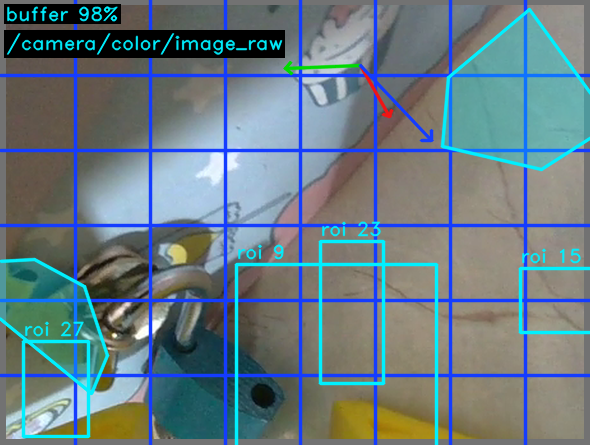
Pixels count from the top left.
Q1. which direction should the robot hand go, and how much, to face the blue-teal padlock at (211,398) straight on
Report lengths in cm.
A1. Left 0.5 cm; up 0.7 cm.

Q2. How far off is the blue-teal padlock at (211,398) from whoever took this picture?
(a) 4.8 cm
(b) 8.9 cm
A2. (b)

